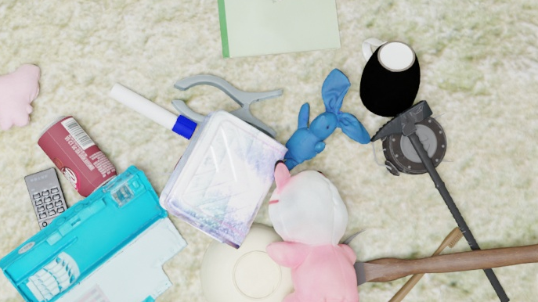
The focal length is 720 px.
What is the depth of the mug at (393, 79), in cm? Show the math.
Edges: (389, 41), (389, 117)
True span ≈ 11.1 cm
Apparent span = 117 − 41 = 76 px
Depth = focal length × true span ÷ apparent span = 720 × 11.1 ÷ 76 = 105.2 cm
